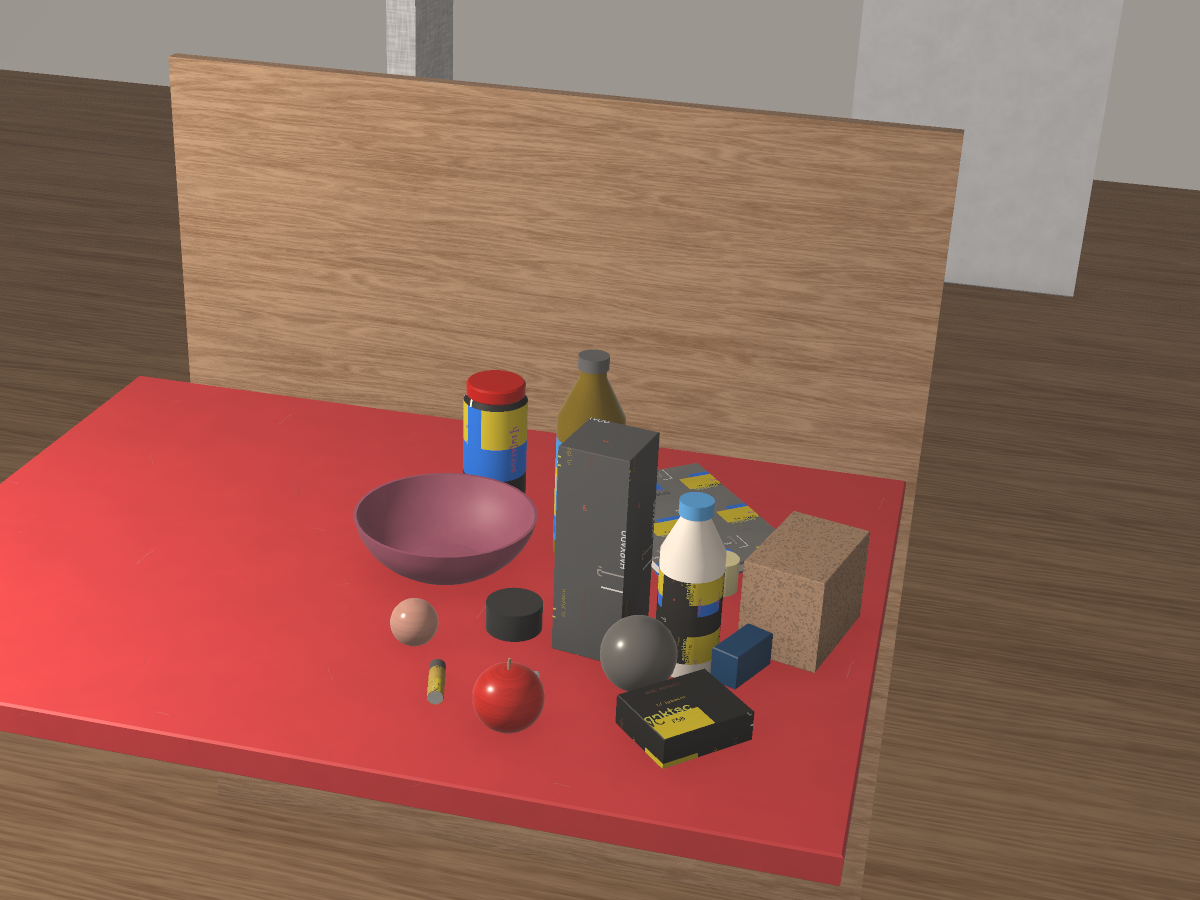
Which is closest to the camera between the block at pixel [741, 656] and the bowl at pixel [445, 526]? Answer in a sentence. The block is closer.
Which is closest to the camera between the spot at [23, 471] and the box at pixel [602, 532]? Answer in a sentence. The box at pixel [602, 532] is closer.
Which is closest to the camera between the spot at [514, 94] and the spot at [716, 695]? Answer in a sentence. The spot at [716, 695] is closer.
Which is closest to the camera between the spot at [76, 114] and the spot at [852, 859]? Answer in a sentence. The spot at [852, 859] is closer.
Which is closest to the camera between the spot at [608, 557] and the spot at [517, 401]? Answer in a sentence. The spot at [608, 557] is closer.
Let me check the distance from the box at pixel [602, 532] to the bowl at pixel [445, 526]. In feet, please. Tell me briefly. Somewhere around 1.0 feet.
